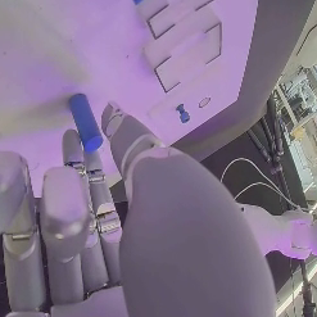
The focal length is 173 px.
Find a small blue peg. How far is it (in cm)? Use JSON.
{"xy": [85, 122], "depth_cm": 12.7}
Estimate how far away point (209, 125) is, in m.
0.38
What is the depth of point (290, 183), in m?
1.09
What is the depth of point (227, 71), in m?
0.21
